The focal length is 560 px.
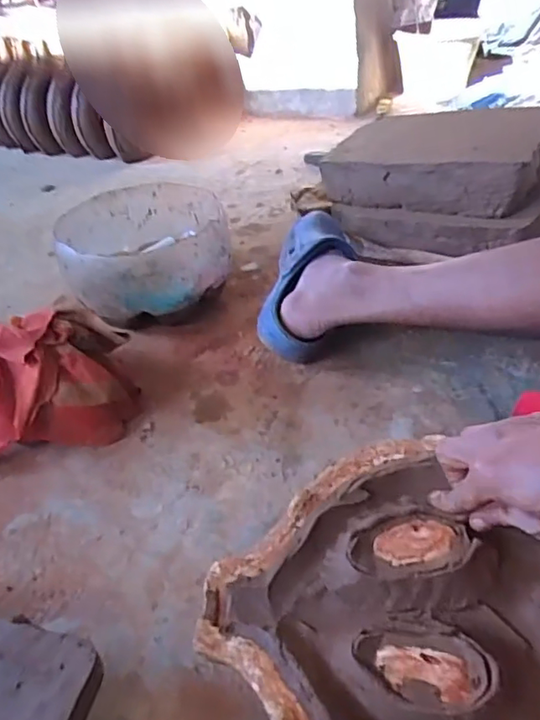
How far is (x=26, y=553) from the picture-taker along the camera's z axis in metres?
0.520

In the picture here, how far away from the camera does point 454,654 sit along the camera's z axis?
1.195ft

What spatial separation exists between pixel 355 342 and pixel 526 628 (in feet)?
1.272

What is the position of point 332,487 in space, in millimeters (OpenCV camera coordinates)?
(53, 107, 476)

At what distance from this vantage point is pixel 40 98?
4.371ft

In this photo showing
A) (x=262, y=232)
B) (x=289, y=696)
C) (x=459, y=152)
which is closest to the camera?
(x=289, y=696)

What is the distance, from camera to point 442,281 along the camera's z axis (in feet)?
1.947

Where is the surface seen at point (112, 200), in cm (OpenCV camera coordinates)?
(-24.0, -24.3, 85.9)

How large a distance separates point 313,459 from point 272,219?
1.919ft

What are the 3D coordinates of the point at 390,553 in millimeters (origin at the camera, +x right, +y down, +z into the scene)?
(90, 145, 423)

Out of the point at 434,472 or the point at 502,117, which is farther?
the point at 502,117

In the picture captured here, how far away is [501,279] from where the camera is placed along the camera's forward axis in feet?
1.843

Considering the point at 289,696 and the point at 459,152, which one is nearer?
the point at 289,696

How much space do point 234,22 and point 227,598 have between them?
4.686ft

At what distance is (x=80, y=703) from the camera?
34.3cm

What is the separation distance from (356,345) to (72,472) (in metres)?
0.363

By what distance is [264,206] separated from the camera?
106.6 centimetres

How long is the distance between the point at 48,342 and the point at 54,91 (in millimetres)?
989

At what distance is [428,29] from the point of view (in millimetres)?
1446

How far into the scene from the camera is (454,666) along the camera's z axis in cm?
35.9

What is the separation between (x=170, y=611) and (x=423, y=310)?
38.3cm

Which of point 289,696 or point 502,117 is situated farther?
point 502,117

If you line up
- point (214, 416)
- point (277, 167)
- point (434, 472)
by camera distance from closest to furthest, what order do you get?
point (434, 472)
point (214, 416)
point (277, 167)
